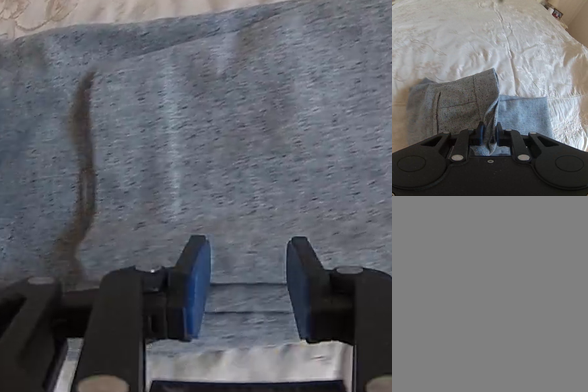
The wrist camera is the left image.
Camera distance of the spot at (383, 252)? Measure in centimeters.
Approximately 22.1 cm.

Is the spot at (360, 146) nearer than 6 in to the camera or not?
No

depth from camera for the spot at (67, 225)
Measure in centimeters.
About 29.2 cm from the camera.

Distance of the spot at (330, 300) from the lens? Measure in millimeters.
Its depth is about 95 mm.

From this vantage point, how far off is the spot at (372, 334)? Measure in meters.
Looks like 0.072 m.

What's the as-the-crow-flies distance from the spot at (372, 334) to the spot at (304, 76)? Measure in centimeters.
Estimated: 20.9 cm.

